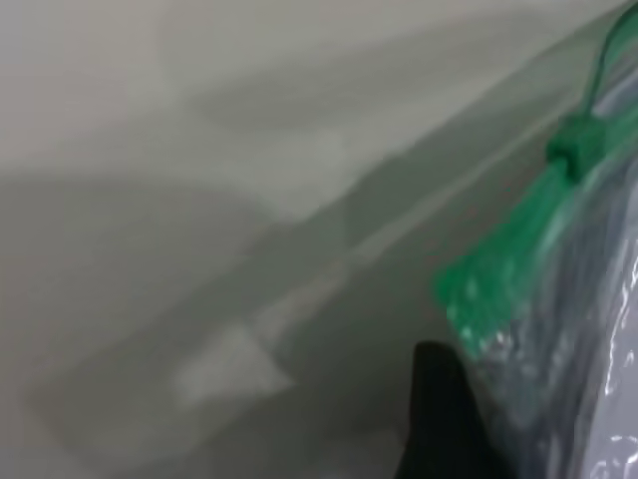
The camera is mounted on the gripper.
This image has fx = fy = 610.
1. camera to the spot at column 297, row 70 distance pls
Roughly 0.109m
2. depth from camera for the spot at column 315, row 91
Roughly 0.109m
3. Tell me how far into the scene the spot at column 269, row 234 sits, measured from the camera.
Roughly 0.106m
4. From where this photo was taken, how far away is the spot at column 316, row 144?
Roughly 0.110m
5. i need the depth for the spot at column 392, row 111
Roughly 0.118m
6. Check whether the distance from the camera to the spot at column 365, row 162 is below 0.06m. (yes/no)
No
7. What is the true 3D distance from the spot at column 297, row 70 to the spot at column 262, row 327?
Roughly 0.046m
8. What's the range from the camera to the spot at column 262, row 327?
Roughly 0.105m
